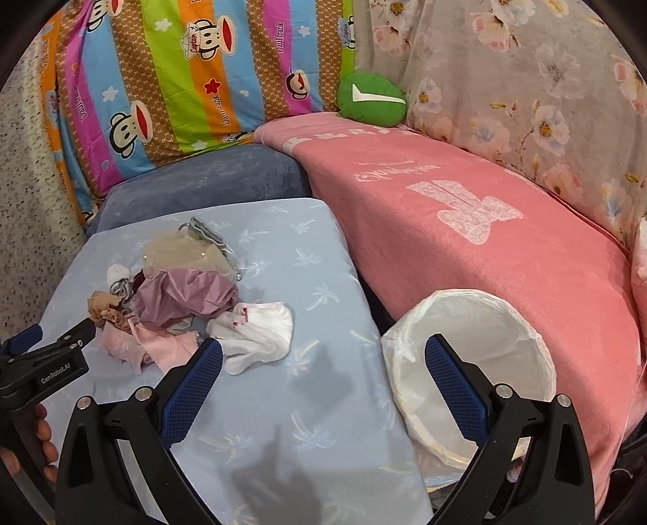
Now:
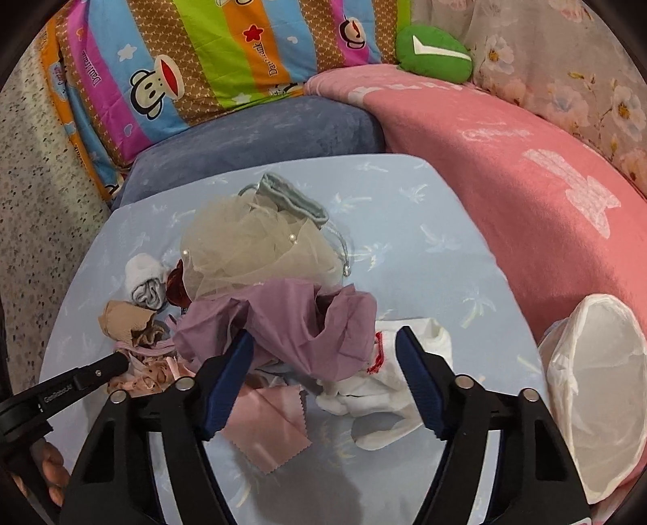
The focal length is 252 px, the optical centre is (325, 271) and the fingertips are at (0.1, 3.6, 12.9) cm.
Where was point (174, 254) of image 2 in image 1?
[138, 267]
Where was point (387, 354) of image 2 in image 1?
[250, 320]
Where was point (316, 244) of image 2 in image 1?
[215, 258]
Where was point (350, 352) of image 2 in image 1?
[210, 300]
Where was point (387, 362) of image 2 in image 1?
[249, 324]
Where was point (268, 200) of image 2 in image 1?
[193, 233]
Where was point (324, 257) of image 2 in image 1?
[220, 266]
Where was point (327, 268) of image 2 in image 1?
[222, 273]
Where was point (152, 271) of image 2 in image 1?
[124, 274]
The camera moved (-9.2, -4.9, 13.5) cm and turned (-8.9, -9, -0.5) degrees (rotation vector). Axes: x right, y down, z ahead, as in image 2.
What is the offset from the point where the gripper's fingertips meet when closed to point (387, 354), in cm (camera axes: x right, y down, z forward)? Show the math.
In image 1: (250, 320)
Lens distortion: too large to triangulate
Estimated depth: about 17.5 cm
Right of the camera: about 4.6 cm
Down from the camera: about 6.1 cm
Offset = (right, down, depth) - fingertips = (4.6, 6.1, 17.5) - (0.1, 3.6, 12.9) = (4.5, 2.5, 4.6) cm
Between the fingers? no
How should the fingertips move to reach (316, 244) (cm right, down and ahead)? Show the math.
In image 1: (215, 258)
Lens distortion: too large to triangulate
Estimated depth: about 20.0 cm
Right of the camera = (x - centre x) * depth / focal length = (316 - 325) * 20.0 / 252 = -0.7 cm
Down from the camera = (y - centre y) * depth / focal length = (244 - 271) * 20.0 / 252 = -2.1 cm
Offset = (right, down, depth) - fingertips = (-0.7, -2.1, 20.0) - (0.1, 3.6, 12.9) = (-0.8, -5.7, 7.1) cm
Between the fingers? no
